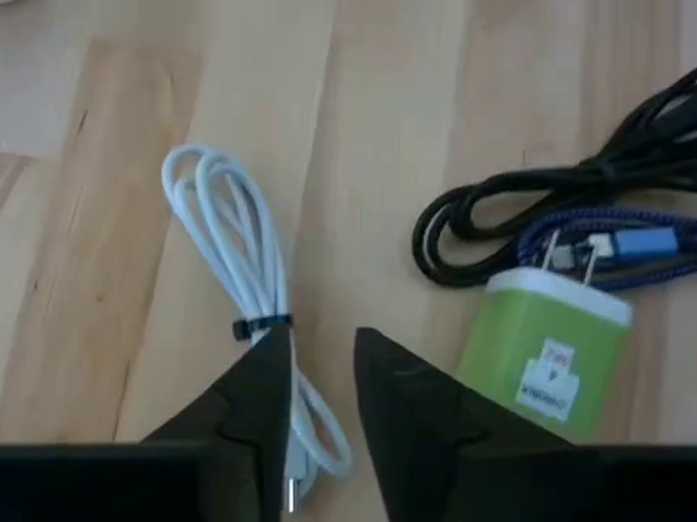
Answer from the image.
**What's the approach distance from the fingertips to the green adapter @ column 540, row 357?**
Counting only the direction the gripper points, the green adapter @ column 540, row 357 is ahead of the jaw tips by 8 mm.

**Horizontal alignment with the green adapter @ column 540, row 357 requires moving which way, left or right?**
With respect to the fingers, the green adapter @ column 540, row 357 is located on the right.

